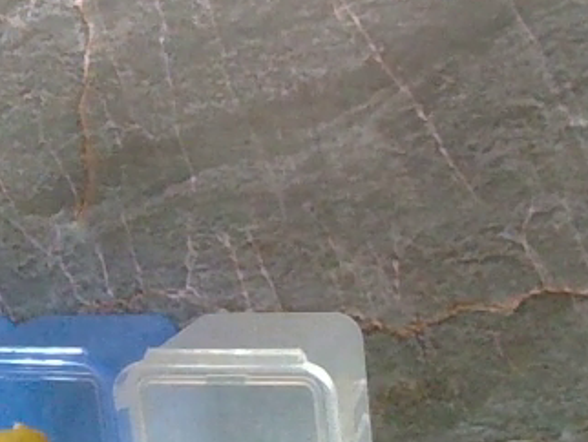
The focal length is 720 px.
Q: What is the depth value of pixel (289, 243)? Measure in centimetres. A rough figure will do. Say it as you would aloud.
A: Ten centimetres
Q: Tell me the distance between the camera and pixel (333, 316). Measure in centimetres. A rough figure will do. Say it as you would aloud.
A: Ten centimetres
Q: Quick one: depth of pixel (31, 72)? Measure in centimetres. A rough figure will do. Say it as you would aloud.
A: Eleven centimetres
Q: Pixel (172, 326) — depth? Measure in centimetres. A rough figure will do. Say it as you would aloud.
A: Eleven centimetres
Q: What's the camera's distance to pixel (79, 73)? Measure in centimetres. A rough figure will do. Say it as you would aloud.
A: Eleven centimetres
Q: Estimate the camera's range to pixel (123, 203). Measure in centimetres. A rough figure will do. Say it as you would aloud.
A: Eleven centimetres
